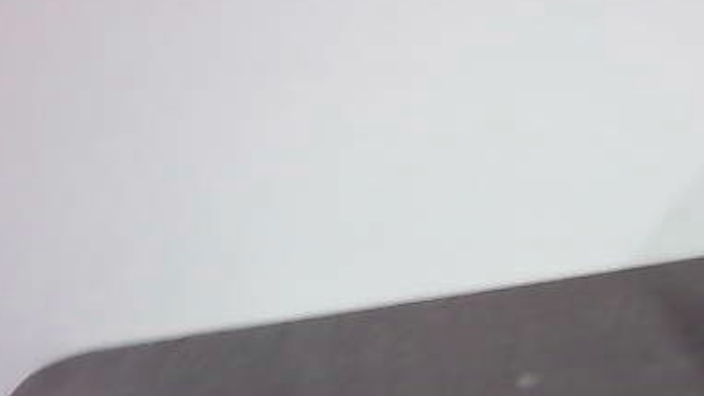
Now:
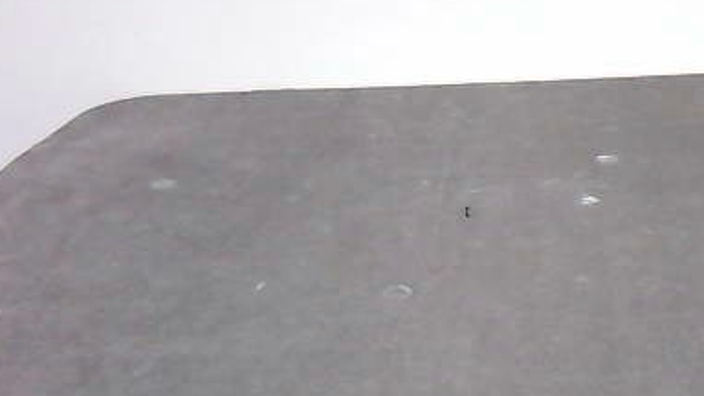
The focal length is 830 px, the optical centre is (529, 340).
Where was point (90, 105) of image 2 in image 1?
[30, 371]
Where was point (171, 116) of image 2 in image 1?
[112, 374]
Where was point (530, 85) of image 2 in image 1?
[450, 300]
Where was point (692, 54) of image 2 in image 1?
[591, 256]
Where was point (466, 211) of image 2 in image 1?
out of view
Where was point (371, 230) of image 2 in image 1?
out of view
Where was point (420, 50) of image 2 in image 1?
[345, 281]
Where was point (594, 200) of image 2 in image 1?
out of view
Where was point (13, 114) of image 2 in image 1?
out of view
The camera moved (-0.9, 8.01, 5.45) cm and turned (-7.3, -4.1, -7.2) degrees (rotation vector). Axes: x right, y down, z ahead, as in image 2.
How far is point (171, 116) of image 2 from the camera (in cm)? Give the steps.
Same point in image 1: (112, 374)
Lens distortion: small
Corrected for the turn = (112, 374) rotated by (7.3, 4.1, 7.2) degrees = (187, 221)
Parallax in y = 221 - 116 = 105 px
Pixels from centre = 221 - 340 = -119 px
Depth = (focal length × move down - pixels from centre × move ahead) / parallax = (830 × 8.01 - (-119) × 5.45) / 105 = (6648.3 - (-648.55)) / 105 = 7296.85 / 105 = 69.5 cm
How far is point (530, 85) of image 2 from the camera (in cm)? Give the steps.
Same point in image 1: (450, 300)
Lens distortion: small
Corrected for the turn = (450, 300) rotated by (7.3, 4.1, 7.2) degrees = (521, 187)
Parallax in y = 187 - 85 = 102 px
Pixels from centre = 187 - 340 = -153 px
Depth = (focal length × move down - pixels from centre × move ahead) / parallax = (830 × 8.01 - (-153) × 5.45) / 102 = (6648.3 - (-833.85)) / 102 = 7482.15 / 102 = 73.4 cm
